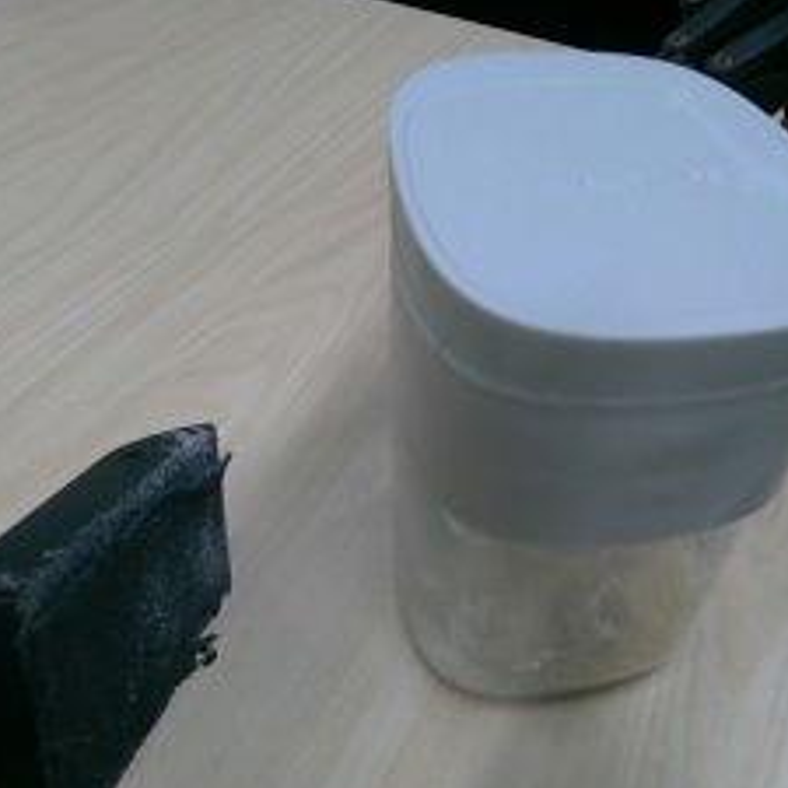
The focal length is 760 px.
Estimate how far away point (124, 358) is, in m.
0.245
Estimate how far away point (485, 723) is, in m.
0.175
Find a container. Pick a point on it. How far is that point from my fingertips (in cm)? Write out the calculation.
Where the fingertips would meet: pixel (562, 460), depth ≈ 11.4 cm
Container: pixel (642, 264), depth ≈ 10.7 cm
Forward = object depth - fingertip depth = 10.7 - 11.4 = -0.7 cm
Right of the fingertips ≈ 1.1 cm
Down from the fingertips ≈ -2.8 cm
Straight-line distance = √(forward² + right² + down²) = √((-0.7)² + 1.1² + (-2.8)²) = 3.1 cm
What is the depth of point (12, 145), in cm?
32.8
